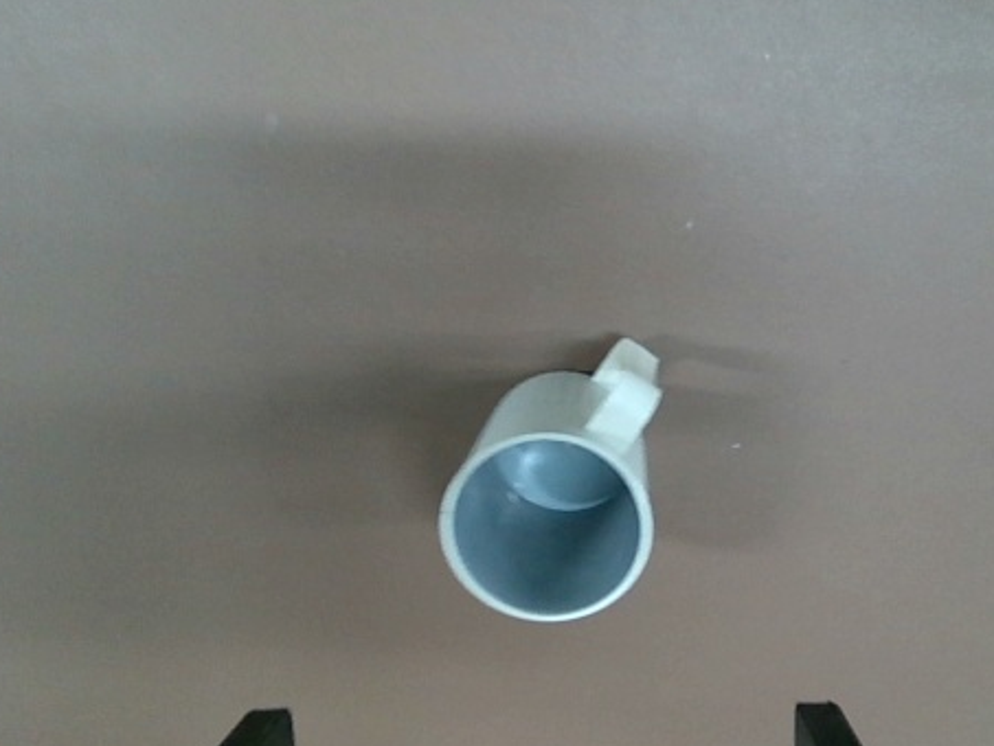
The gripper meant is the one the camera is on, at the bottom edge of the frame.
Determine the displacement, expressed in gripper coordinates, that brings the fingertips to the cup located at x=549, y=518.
left 1.5 cm; down 2.8 cm; forward 27.2 cm

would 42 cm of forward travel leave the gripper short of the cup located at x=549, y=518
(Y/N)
N

